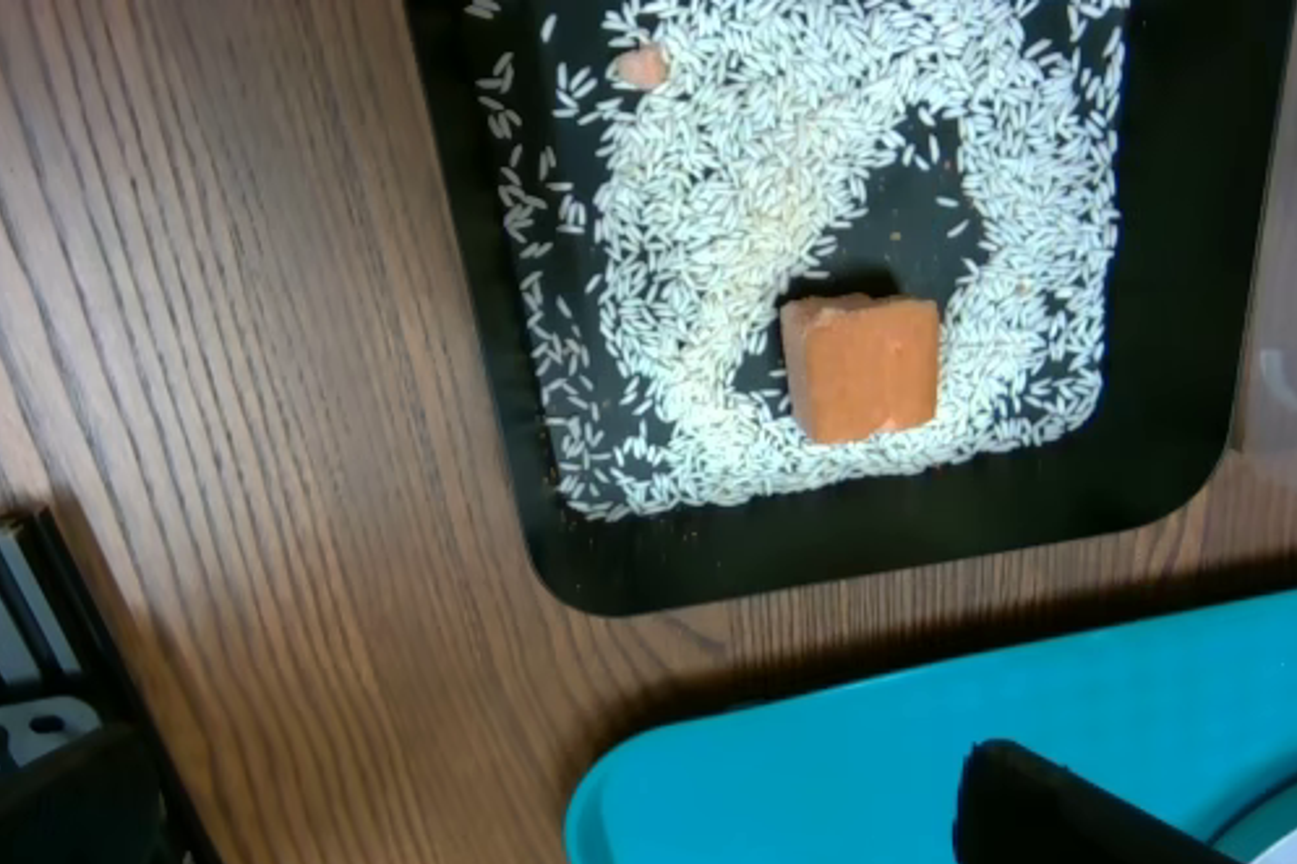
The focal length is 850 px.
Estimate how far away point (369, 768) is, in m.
0.31
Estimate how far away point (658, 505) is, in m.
0.26
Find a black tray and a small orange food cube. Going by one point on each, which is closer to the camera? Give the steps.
Black tray: at (1081, 486), depth ≈ 26.2 cm
Small orange food cube: at (859, 343), depth ≈ 22.2 cm
Compare the depths: 22.2 < 26.2
Closer: small orange food cube
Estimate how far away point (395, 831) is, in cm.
32.0
